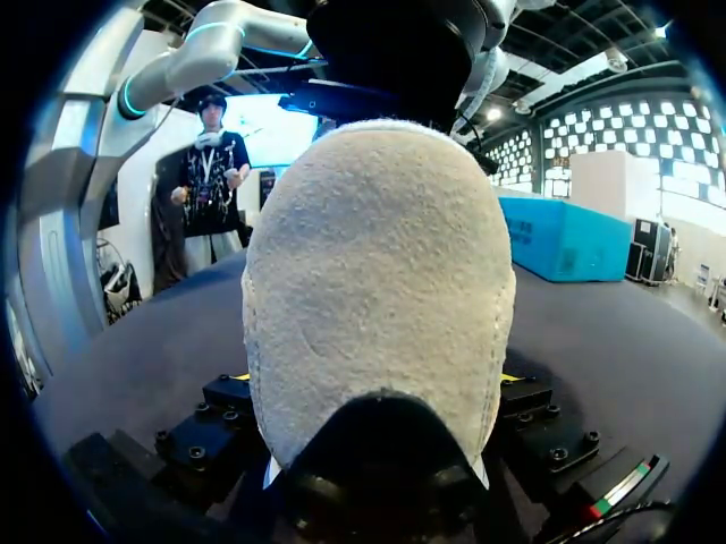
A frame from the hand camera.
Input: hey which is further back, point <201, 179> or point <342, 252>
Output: Point <201, 179>.
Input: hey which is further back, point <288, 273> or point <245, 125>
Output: Point <245, 125>.
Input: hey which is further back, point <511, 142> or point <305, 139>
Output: Point <511, 142>.
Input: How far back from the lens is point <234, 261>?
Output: Approximately 0.428 m.
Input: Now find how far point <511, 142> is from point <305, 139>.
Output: Approximately 5.697 m.
